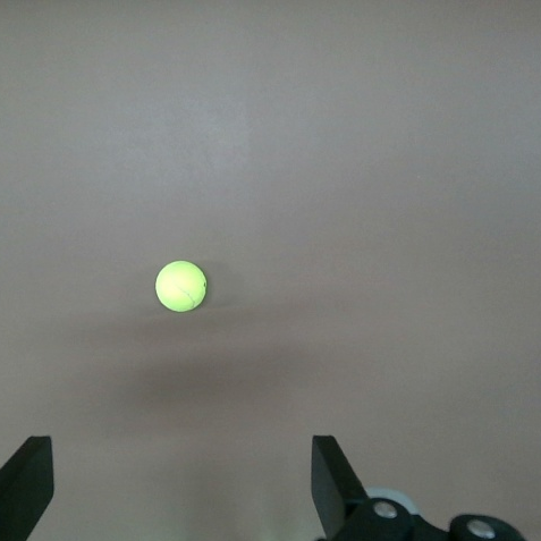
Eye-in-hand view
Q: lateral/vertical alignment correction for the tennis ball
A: 2.8 cm to the left and 2.0 cm up to line up with the tennis ball.
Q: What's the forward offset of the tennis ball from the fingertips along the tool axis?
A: Around 38.5 cm forward.
